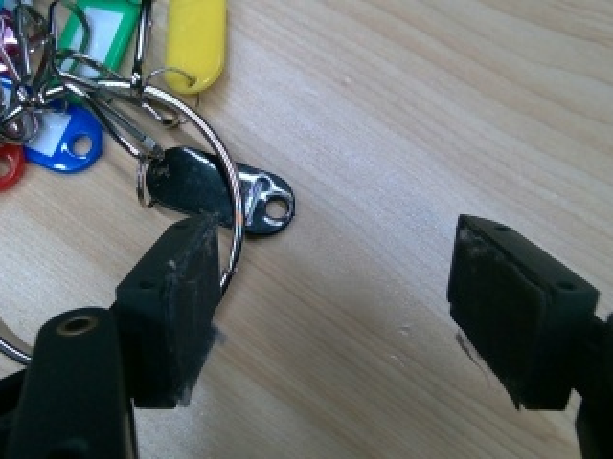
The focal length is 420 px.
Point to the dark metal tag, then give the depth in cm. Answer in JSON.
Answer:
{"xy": [213, 188], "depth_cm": 13.0}

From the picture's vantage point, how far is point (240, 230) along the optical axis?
126mm

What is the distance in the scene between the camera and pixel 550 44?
0.520 feet

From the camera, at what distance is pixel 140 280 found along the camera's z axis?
0.226 feet

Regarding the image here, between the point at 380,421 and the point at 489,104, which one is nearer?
the point at 380,421

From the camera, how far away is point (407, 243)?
5.38 inches

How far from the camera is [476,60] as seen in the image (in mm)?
154

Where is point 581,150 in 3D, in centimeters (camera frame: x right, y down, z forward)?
(10.0, -2.9, 15.1)

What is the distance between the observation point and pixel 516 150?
14.8 centimetres

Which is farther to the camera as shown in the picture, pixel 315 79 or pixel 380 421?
pixel 315 79

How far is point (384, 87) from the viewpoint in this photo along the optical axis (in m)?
0.147

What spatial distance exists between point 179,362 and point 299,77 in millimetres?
108

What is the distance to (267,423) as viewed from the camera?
121mm

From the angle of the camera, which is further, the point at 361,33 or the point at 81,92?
the point at 361,33

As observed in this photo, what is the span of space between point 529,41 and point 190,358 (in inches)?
6.46

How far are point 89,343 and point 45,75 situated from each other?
10.0 cm

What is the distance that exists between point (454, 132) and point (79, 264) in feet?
0.428

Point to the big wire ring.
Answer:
(89, 220)

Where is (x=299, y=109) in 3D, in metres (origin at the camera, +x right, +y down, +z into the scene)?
(-0.002, -0.041, 0.142)
